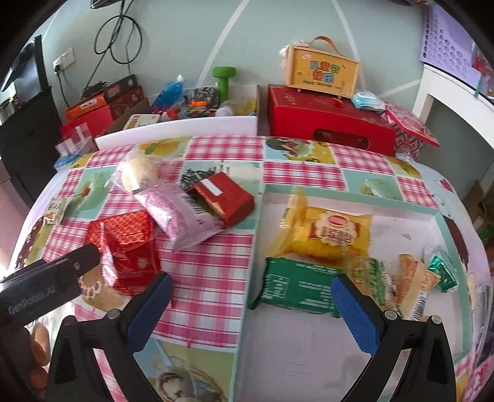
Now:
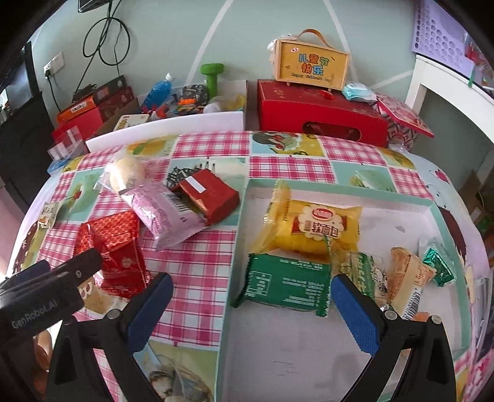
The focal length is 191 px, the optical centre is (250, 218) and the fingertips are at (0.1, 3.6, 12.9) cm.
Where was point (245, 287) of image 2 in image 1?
[262, 290]
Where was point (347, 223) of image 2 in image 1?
[360, 229]
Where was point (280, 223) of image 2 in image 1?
[297, 229]
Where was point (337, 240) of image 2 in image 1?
[350, 246]
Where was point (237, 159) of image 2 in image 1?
[251, 164]
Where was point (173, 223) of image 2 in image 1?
[190, 225]
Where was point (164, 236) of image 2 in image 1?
[180, 237]
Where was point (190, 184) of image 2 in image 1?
[206, 187]
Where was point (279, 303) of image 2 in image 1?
[295, 305]
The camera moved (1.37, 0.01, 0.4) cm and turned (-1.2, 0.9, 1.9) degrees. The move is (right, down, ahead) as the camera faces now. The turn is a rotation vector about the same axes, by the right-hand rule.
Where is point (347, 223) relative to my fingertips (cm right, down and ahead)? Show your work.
Same point in image 1: (360, 229)
Lens distortion: too large to triangulate
Depth ≈ 15.3 cm
Right of the camera ≈ 8.6 cm
Down from the camera ≈ 0.4 cm
Offset = (right, down, depth) - fingertips = (8.6, 0.4, 15.3) - (0.1, 3.6, 12.9) = (8.5, -3.2, 2.4) cm
Between the fingers? no
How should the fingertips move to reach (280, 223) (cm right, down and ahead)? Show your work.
Same point in image 1: (297, 229)
Lens distortion: too large to triangulate
Depth ≈ 15.8 cm
Right of the camera = (x - centre x) · depth / focal length = (280 - 250) · 15.8 / 191 = 2.5 cm
Down from the camera = (y - centre y) · depth / focal length = (223 - 218) · 15.8 / 191 = 0.4 cm
Offset = (right, down, depth) - fingertips = (2.5, 0.4, 15.8) - (0.1, 3.6, 12.9) = (2.4, -3.2, 2.9) cm
Between the fingers? no
